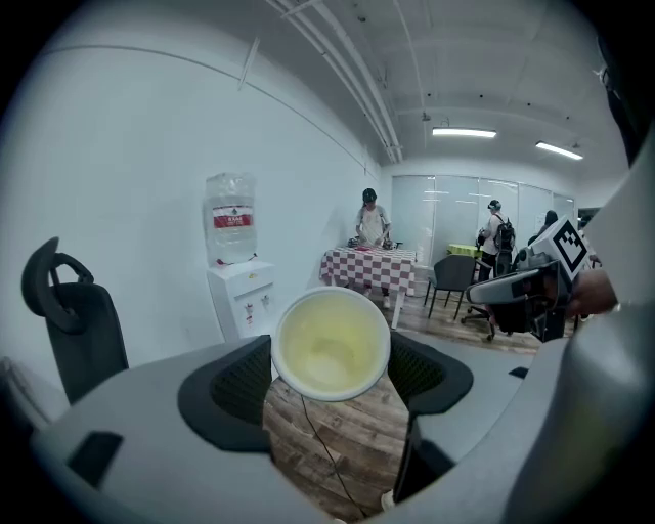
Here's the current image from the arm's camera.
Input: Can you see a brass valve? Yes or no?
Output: No
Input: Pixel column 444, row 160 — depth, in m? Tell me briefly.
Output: Relative to the camera, pixel column 444, row 160 sits at a depth of 2.54 m.
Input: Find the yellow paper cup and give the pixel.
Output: column 330, row 344
